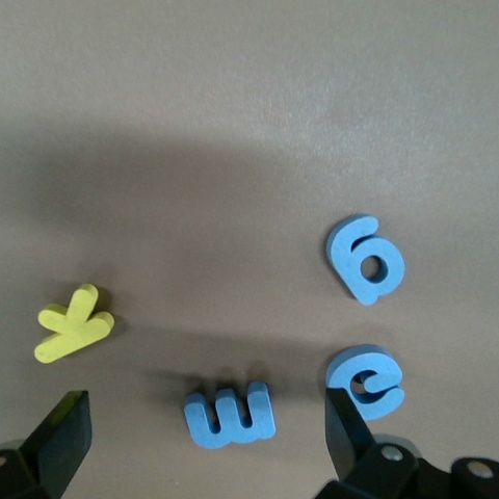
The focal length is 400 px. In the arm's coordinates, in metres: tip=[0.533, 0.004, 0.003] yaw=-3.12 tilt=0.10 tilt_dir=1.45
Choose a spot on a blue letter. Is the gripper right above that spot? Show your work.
Blue letter: at (230, 414)
Going straight down, the gripper lands at: (209, 384)
Error right in the image ≈ 0.009 m
Error up in the image ≈ -0.010 m
Image right, in the arm's axes = (cos(yaw), sin(yaw)) = (cos(-3.12), sin(-3.12)) = (-1.000, -0.022)
Image up, in the arm's axes = (-sin(yaw), cos(yaw)) = (0.022, -1.000)
Move = error right * image right + error up * image up = 0.009 * (-1.000, -0.022) + (-0.010) * (0.022, -1.000) = (-0.009, 0.010) m
Target = tip + move = (0.533, 0.004) + (-0.009, 0.010) = (0.524, 0.014) m
Length of the move = sqrt((-0.009)^2 + 0.010^2) = 0.013 m
Lined up (within 0.02 m)? 0.013 < 0.02, so yes
